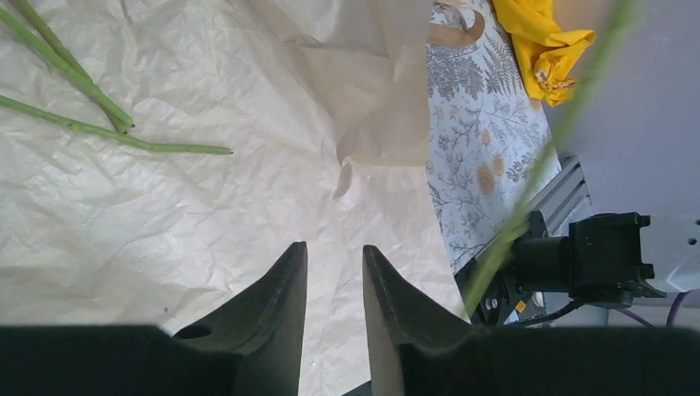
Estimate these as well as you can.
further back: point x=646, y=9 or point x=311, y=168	point x=646, y=9
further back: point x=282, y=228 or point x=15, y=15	point x=282, y=228
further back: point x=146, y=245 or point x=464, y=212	point x=464, y=212
